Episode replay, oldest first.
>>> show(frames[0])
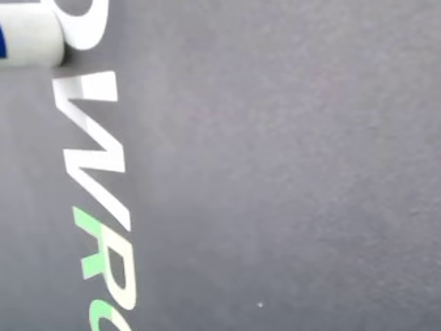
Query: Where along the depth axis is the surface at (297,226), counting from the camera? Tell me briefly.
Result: Close to 10 centimetres.
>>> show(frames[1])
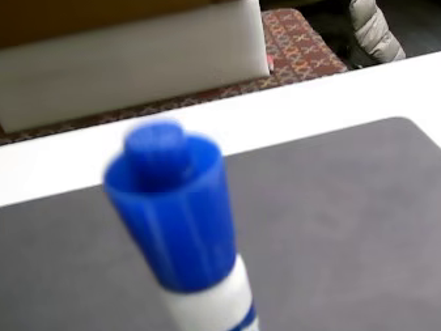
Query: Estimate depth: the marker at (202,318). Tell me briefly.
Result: Depth: 8 centimetres.
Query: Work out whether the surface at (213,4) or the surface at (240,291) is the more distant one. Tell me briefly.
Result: Probably the surface at (213,4).
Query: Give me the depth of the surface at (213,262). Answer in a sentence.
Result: It's roughly 8 centimetres from the lens.
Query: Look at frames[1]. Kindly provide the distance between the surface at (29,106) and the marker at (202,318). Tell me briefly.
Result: 66 centimetres or so.
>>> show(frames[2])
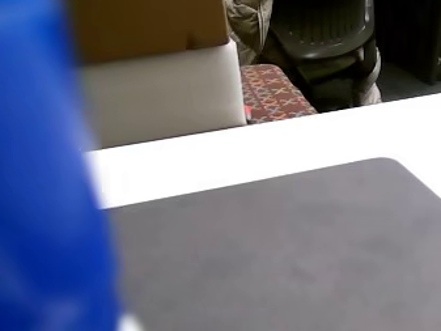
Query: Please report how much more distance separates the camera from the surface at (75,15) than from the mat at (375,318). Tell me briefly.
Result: 43 centimetres more distance.
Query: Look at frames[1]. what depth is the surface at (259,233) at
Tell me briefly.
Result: 22 centimetres.
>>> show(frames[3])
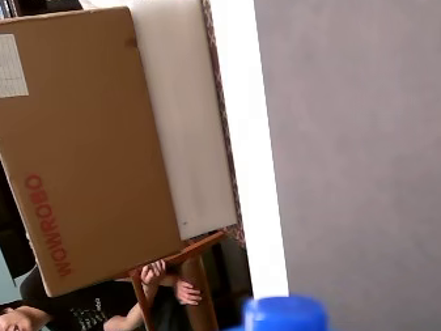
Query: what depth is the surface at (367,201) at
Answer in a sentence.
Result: That's 28 centimetres.
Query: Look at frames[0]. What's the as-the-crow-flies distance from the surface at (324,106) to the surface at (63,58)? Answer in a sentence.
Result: I get 10 centimetres.
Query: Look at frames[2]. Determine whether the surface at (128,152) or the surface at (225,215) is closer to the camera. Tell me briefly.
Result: The surface at (225,215), I think.
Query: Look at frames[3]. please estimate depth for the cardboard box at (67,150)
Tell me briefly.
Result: Roughly 70 centimetres from the viewpoint.
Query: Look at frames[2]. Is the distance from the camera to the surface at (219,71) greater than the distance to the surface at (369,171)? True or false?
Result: true
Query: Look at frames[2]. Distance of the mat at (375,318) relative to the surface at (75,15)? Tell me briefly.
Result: 53 centimetres
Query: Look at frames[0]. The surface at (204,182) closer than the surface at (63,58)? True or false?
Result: true
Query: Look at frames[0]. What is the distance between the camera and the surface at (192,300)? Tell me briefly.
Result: About 14 centimetres from the camera.
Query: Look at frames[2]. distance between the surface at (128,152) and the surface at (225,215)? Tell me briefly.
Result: Looks like 11 centimetres.
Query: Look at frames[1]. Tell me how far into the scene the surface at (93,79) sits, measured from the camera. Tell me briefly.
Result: Maybe 67 centimetres.
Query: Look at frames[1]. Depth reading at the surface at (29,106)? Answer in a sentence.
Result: Its depth is about 68 centimetres.
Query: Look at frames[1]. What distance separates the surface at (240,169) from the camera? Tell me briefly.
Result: 27 centimetres, roughly.
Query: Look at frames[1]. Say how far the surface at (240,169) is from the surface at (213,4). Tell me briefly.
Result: Best guess: 43 centimetres.
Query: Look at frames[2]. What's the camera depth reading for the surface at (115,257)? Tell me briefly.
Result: About 20 centimetres from the camera.
